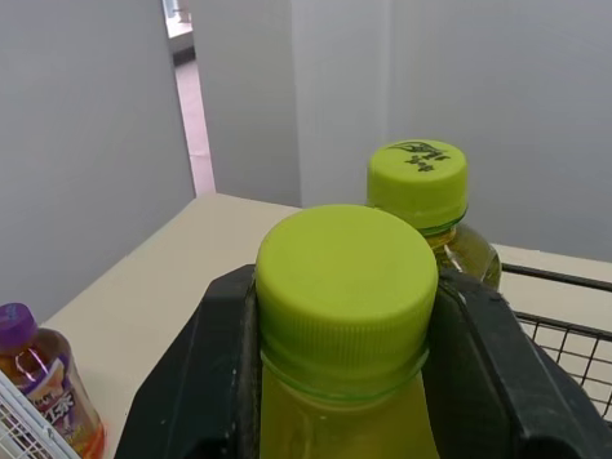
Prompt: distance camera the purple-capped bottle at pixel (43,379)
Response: 33.9 centimetres.

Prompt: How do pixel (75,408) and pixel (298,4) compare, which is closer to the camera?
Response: Pixel (75,408).

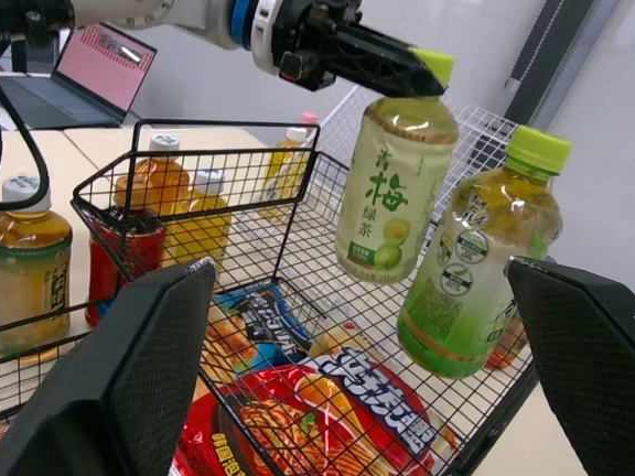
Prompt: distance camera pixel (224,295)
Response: 37.5 centimetres.

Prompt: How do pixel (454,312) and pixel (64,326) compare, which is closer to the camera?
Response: Pixel (454,312).

